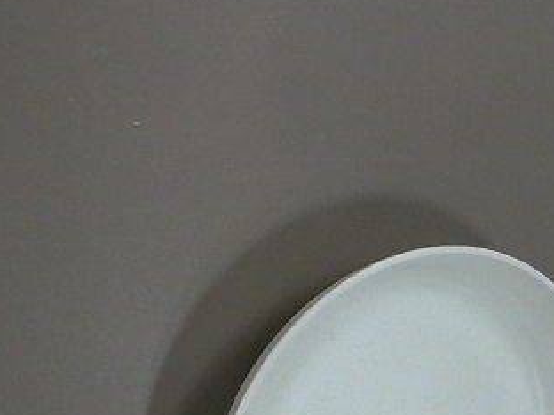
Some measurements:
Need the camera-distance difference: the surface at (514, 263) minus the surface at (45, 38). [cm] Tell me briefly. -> It's 8.2 cm deeper.
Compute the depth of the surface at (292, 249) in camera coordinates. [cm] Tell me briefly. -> Close to 32.8 cm.
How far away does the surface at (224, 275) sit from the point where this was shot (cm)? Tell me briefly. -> That's 31.5 cm.
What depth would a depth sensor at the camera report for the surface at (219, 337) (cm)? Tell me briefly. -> I'd estimate 31.8 cm.
